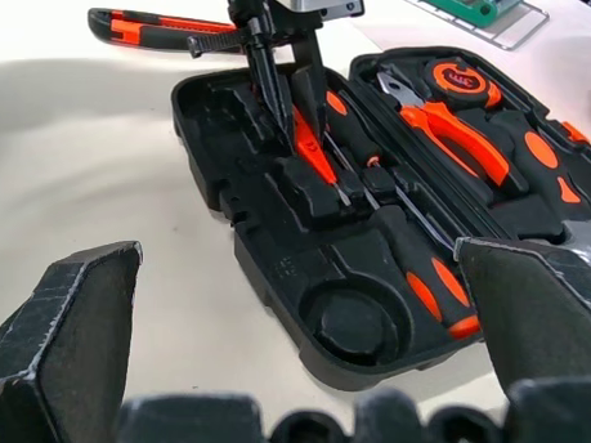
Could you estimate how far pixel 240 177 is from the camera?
0.311 meters

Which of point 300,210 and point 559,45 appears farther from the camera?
point 559,45

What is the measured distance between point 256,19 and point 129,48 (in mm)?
167

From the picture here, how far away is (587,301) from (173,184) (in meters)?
0.280

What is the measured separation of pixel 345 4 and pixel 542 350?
238 millimetres

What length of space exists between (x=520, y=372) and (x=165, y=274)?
8.64 inches

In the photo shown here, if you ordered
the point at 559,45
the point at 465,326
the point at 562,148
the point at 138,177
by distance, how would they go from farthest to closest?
the point at 559,45, the point at 562,148, the point at 138,177, the point at 465,326

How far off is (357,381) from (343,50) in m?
0.330

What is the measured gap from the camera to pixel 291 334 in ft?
0.831

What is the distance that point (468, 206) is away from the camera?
0.317 meters

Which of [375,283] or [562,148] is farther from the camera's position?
[562,148]

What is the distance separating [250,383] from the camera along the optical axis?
0.243 meters

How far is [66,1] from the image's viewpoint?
44.6 cm

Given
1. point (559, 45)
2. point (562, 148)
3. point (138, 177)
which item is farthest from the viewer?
point (559, 45)

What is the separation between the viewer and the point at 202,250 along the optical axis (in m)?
0.291

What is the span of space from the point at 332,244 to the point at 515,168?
0.159 m

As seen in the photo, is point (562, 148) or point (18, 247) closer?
point (18, 247)

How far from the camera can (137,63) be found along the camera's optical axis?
0.402m

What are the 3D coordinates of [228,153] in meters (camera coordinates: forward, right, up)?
(0.323, -0.043, 0.043)

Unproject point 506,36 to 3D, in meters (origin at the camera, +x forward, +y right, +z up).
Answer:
(0.561, 0.224, 0.196)

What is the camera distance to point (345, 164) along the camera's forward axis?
330 mm

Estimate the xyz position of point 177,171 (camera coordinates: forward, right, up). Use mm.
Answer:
(329, -77, 32)

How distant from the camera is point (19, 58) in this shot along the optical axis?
1.242 ft
